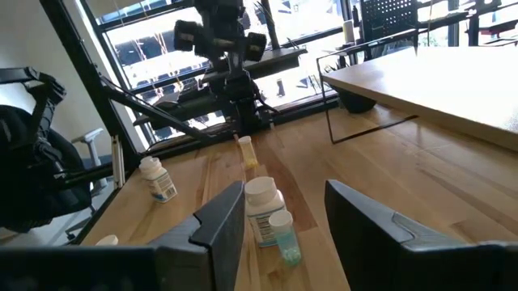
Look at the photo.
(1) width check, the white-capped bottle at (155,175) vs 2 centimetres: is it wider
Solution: Yes
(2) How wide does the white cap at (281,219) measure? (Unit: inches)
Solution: 1.0
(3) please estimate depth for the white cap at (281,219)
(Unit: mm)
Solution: 293
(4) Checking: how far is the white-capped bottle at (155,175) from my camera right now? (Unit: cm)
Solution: 50.2
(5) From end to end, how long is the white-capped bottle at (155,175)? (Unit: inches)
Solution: 3.8
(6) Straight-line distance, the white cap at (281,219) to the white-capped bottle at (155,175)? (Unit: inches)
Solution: 12.2
